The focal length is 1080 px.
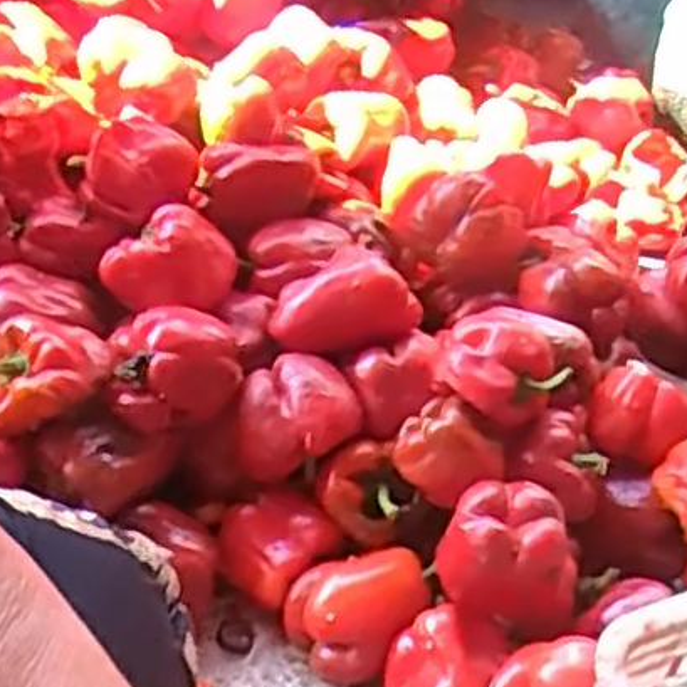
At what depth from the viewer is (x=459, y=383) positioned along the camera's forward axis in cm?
85.6

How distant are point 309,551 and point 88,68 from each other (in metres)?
0.516

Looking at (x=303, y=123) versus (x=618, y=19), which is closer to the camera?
(x=303, y=123)

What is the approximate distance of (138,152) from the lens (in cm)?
96.0

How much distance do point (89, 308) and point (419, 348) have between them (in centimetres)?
27.9

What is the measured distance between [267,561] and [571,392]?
0.955 feet

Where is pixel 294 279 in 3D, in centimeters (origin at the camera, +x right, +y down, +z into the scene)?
(-4.4, -5.8, 98.4)

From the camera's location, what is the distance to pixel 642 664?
1.996ft

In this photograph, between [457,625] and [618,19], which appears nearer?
[457,625]

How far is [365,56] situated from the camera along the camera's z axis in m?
1.235

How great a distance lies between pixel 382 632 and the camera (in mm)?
841

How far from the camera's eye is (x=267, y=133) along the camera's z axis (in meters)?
1.035

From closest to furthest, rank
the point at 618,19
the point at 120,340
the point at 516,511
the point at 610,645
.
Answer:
the point at 610,645
the point at 516,511
the point at 120,340
the point at 618,19

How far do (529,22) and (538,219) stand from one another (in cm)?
56.4

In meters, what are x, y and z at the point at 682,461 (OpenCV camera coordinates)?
(0.281, 0.098, 0.892)

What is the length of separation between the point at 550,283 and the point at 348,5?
0.523 m

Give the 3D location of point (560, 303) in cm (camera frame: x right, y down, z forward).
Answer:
(21.1, -3.9, 104.3)

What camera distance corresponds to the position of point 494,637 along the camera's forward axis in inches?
31.86

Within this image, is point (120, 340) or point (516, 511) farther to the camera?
point (120, 340)

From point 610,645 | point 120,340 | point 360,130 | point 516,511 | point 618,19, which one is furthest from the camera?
point 618,19

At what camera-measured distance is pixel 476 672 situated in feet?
2.589

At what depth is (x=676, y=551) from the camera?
0.887m

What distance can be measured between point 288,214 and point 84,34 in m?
0.283
